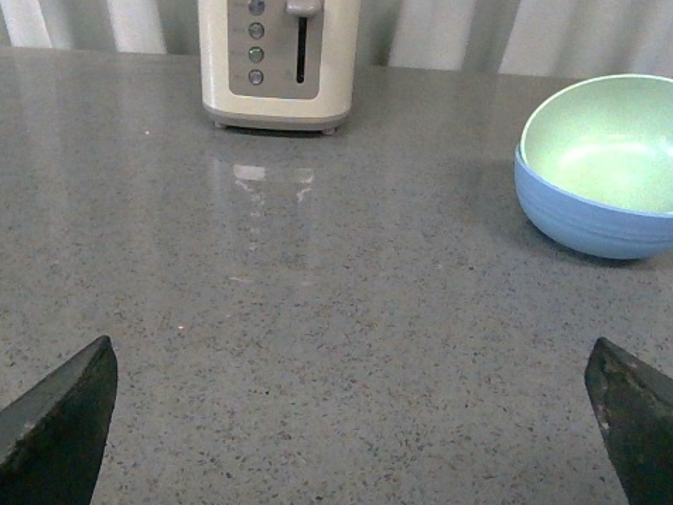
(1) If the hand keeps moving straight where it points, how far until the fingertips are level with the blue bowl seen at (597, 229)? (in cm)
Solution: 23.3 centimeters
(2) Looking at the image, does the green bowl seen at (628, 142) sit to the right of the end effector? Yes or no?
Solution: Yes
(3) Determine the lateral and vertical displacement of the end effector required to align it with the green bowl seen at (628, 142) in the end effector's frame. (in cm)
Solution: 24.8 centimeters right, 8.0 centimeters down
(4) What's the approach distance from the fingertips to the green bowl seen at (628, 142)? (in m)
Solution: 0.329 meters
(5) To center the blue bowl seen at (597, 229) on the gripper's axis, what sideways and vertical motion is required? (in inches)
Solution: 7.2 inches right, 4.1 inches down
